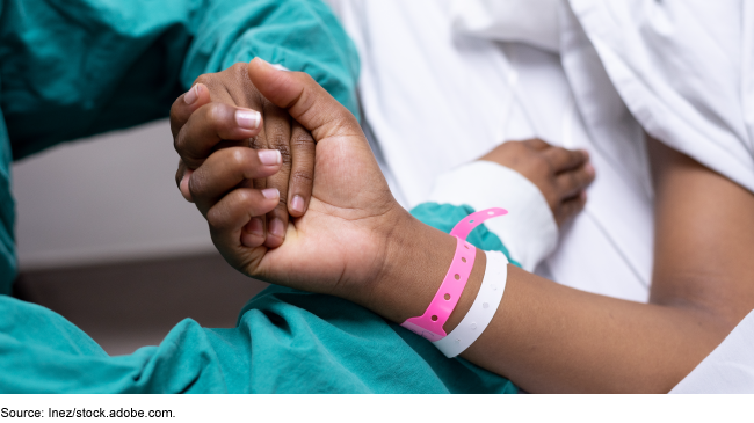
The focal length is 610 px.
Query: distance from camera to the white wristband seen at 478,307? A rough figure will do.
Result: About 13 inches.
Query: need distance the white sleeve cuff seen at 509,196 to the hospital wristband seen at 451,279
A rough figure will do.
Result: About 5 inches.
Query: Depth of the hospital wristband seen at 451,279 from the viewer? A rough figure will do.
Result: About 13 inches.
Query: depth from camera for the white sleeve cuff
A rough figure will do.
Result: About 17 inches.
